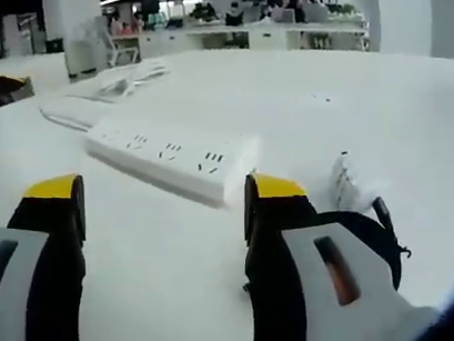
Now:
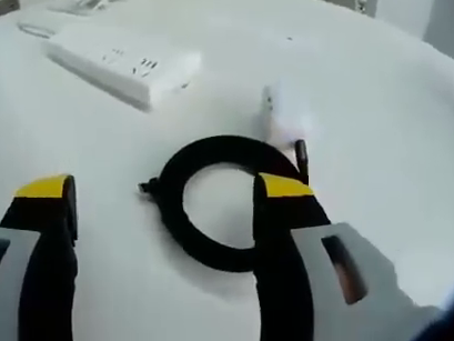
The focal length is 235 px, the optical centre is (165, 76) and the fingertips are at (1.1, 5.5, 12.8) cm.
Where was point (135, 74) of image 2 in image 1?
[202, 171]
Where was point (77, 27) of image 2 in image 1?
[114, 118]
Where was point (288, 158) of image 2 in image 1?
[369, 217]
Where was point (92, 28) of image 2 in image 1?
[130, 119]
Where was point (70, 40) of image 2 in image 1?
[113, 135]
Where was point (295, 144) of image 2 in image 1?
[374, 203]
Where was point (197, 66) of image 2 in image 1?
[256, 149]
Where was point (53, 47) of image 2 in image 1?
[96, 144]
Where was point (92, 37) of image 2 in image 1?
[138, 131]
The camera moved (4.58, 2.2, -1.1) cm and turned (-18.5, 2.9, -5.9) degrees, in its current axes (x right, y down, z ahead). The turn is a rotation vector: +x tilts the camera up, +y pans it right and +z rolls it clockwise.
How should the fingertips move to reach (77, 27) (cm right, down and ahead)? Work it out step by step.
Match in image 1: (114, 118)
Lens distortion: too large to triangulate
Depth: about 31.8 cm
Right of the camera: about -12.7 cm
Down from the camera: about -7.2 cm
From the fingertips = (right, down, depth) - fingertips = (-12.7, -7.2, 31.8) - (1.1, 5.5, 12.8) = (-13.8, -12.7, 19.0) cm
Between the fingers? no
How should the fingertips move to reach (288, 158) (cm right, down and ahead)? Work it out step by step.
Match in image 1: (369, 217)
Lens distortion: too large to triangulate
Depth: about 14.7 cm
Right of the camera: about 9.0 cm
Down from the camera: about 5.9 cm
From the fingertips = (right, down, depth) - fingertips = (9.0, 5.9, 14.7) - (1.1, 5.5, 12.8) = (7.9, 0.4, 1.9) cm
Between the fingers? no
